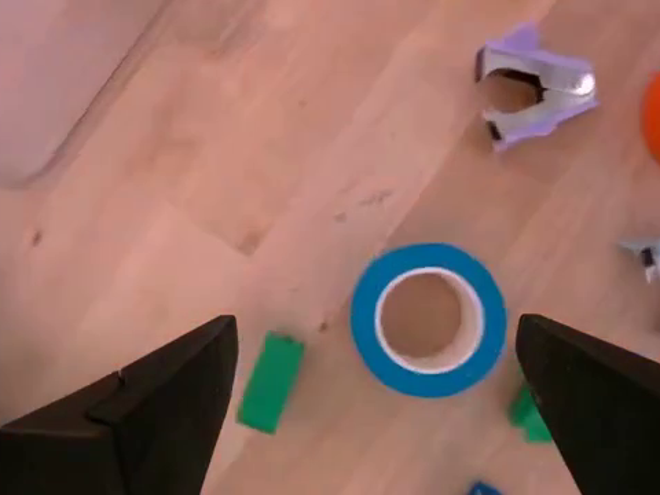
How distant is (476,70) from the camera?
195 millimetres

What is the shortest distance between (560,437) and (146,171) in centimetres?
19.1

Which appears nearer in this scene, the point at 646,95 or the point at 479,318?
the point at 479,318

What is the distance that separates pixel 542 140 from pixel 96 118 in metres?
0.207

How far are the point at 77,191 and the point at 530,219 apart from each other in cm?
20.8

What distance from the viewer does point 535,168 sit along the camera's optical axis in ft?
0.663

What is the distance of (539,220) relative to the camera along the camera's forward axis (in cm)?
20.1

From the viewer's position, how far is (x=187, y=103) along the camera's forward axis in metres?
0.208

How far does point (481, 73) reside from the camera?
0.189 meters

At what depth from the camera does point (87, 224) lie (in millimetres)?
206

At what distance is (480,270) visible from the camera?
17.6 centimetres

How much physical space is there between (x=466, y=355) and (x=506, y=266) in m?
0.050

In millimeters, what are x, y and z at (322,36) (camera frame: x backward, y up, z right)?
(-208, 98, -4)

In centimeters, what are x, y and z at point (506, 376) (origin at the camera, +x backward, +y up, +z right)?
(-19.7, -5.8, 7.9)

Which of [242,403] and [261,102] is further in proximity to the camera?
[261,102]

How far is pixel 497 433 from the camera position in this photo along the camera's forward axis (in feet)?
0.643

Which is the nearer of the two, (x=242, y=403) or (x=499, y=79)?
(x=242, y=403)
